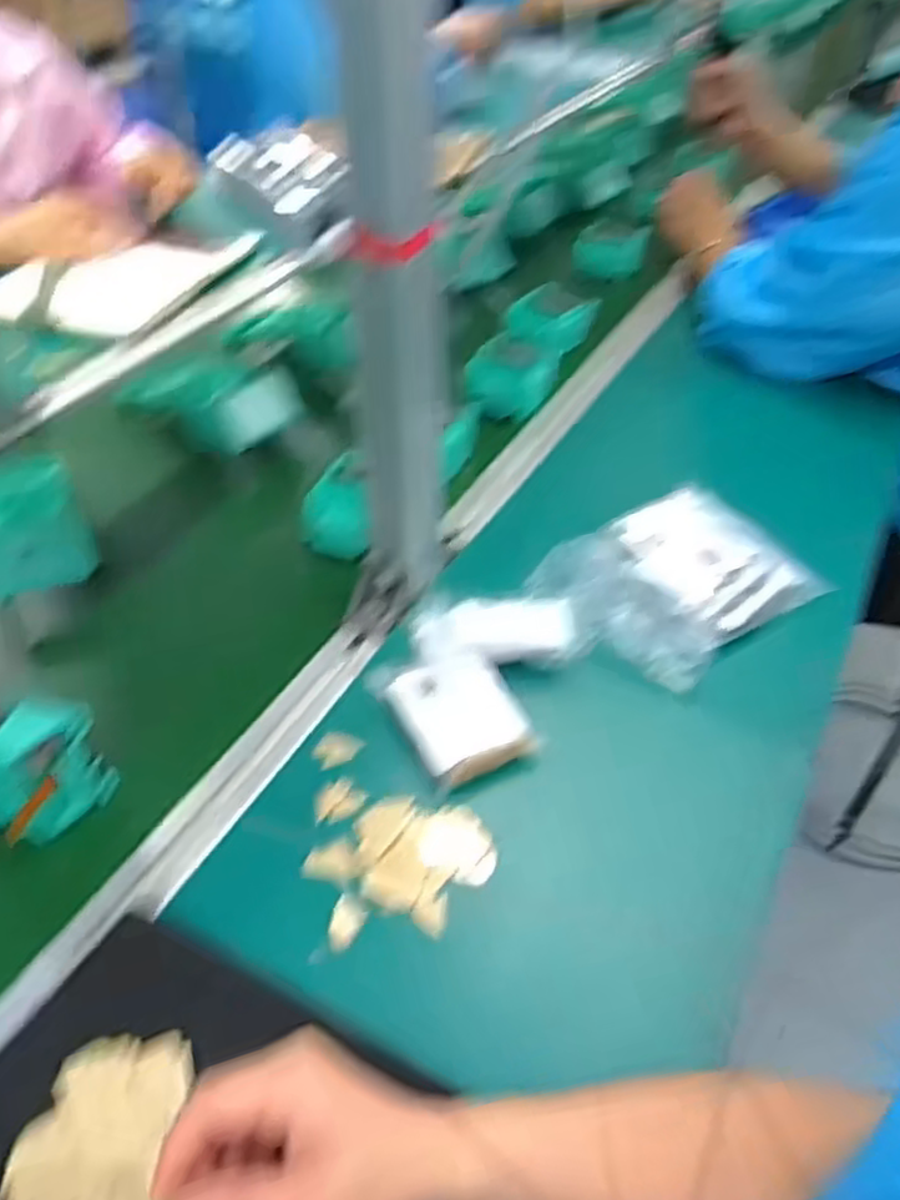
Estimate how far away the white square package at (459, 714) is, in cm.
56.6
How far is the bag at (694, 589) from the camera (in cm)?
64.8
